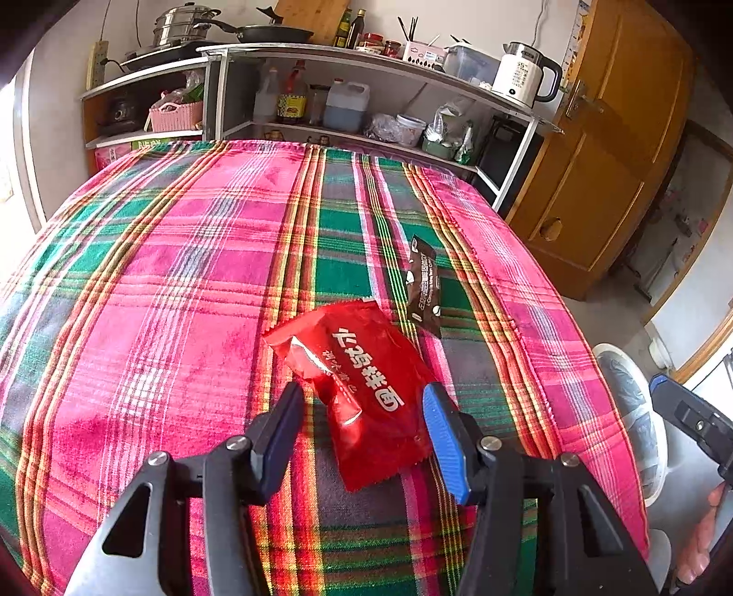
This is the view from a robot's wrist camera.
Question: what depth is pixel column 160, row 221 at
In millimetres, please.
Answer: 187 mm

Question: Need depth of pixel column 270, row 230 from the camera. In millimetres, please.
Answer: 206 mm

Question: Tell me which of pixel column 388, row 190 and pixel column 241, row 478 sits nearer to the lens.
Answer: pixel column 241, row 478

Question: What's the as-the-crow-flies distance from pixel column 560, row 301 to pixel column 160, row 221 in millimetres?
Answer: 390 mm

